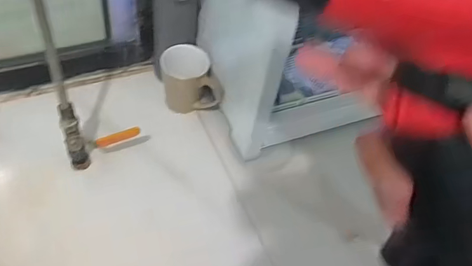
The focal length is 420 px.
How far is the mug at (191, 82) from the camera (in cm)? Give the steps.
Endpoints: (189, 44), (189, 112)
Actual size ≈ 11.8 cm
Apparent size = 112 - 44 = 68 px
Distance from the camera = focal length × actual size / apparent size = 420 × 11.8 / 68 = 72.9 cm
